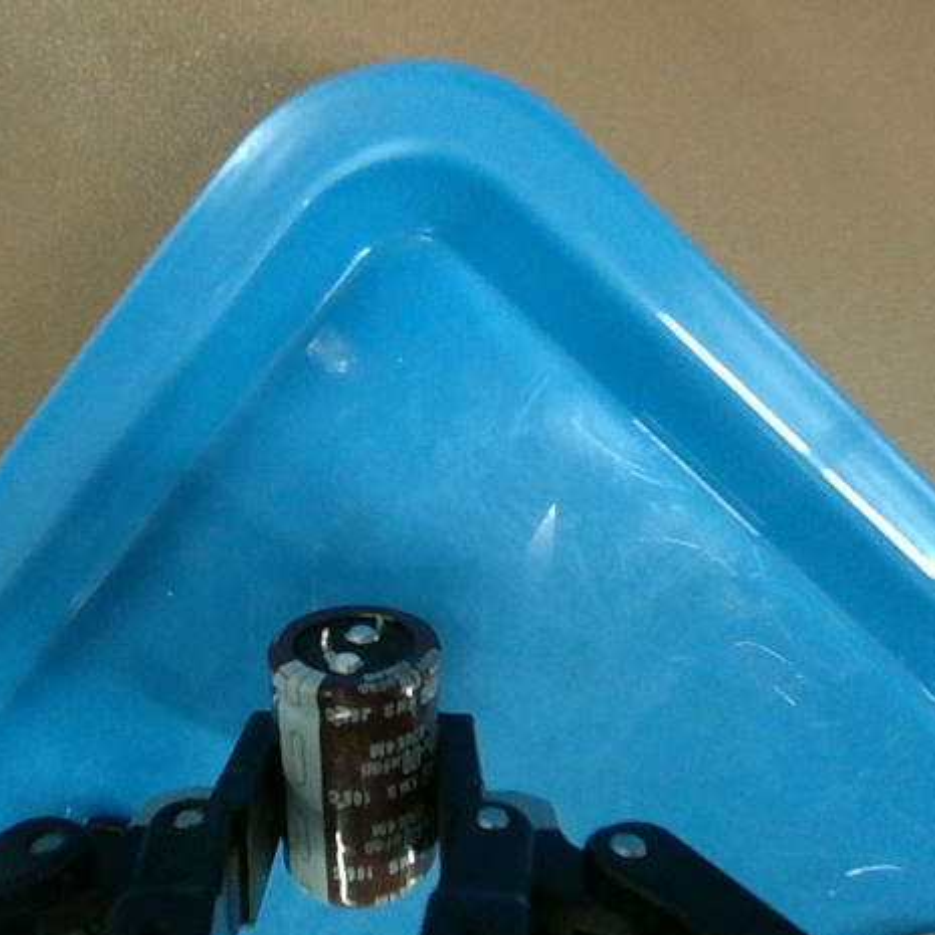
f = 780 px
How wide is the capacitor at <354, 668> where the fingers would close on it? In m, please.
~0.027 m

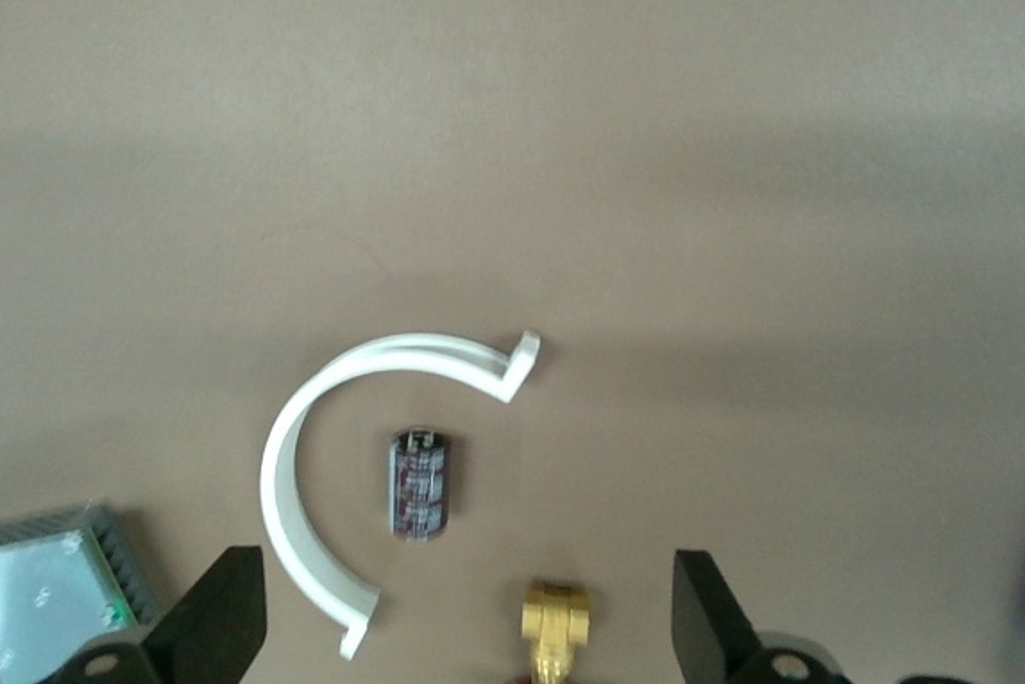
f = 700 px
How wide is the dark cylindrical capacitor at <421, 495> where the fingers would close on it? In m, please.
~0.027 m

